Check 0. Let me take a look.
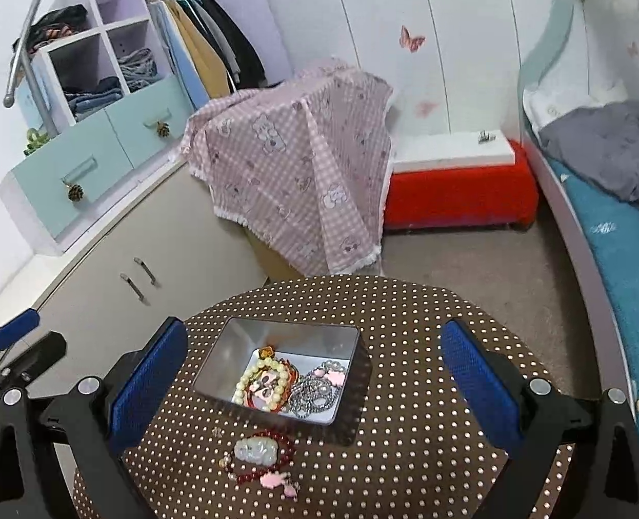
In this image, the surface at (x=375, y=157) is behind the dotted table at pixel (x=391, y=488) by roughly 40.3in.
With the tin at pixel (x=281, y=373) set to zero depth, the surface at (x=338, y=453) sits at -2.8in.
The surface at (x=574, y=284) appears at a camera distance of 38.2in.
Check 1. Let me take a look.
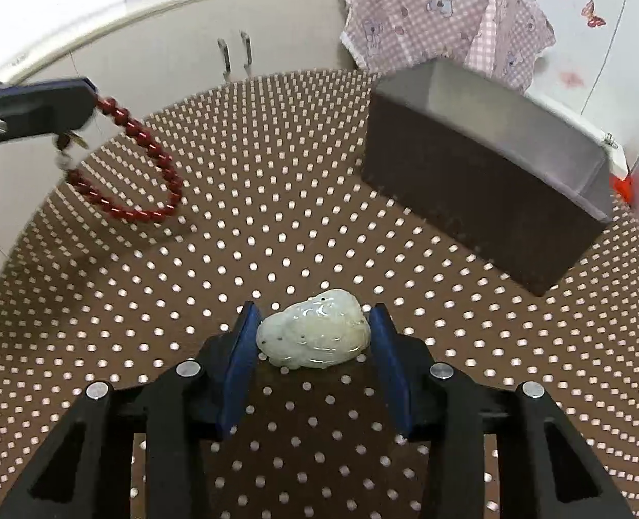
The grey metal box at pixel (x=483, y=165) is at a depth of 5.2in.
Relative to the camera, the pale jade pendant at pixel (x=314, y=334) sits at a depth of 4.6in.
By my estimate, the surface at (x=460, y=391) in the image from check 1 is 2.7in from the camera.
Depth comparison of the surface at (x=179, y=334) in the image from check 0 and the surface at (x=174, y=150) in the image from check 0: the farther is the surface at (x=174, y=150) in the image from check 0.
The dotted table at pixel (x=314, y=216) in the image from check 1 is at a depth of 7.3in.
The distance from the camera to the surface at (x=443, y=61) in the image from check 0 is 45.9in.
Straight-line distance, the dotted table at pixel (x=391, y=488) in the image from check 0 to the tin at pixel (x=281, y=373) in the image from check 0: 6.5in.
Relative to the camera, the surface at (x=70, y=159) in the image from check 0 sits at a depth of 26.3in.
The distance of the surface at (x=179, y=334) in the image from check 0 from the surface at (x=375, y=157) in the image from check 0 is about 48.9in.
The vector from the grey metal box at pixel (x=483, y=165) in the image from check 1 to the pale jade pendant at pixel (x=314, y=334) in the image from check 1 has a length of 4.3in.
